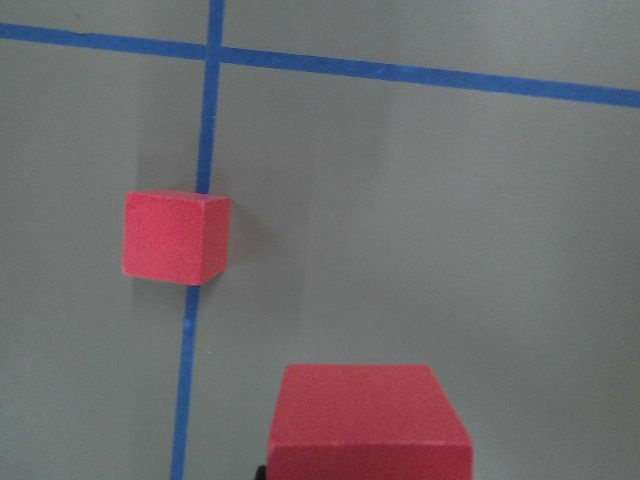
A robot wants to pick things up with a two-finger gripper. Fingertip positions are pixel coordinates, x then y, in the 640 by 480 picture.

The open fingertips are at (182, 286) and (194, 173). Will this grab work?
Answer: Yes

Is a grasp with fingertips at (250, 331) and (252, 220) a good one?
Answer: No

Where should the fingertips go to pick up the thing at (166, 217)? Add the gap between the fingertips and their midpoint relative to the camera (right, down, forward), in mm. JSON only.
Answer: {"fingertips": [[121, 223], [244, 240]], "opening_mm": 82, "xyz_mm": [-88, -4, 296]}

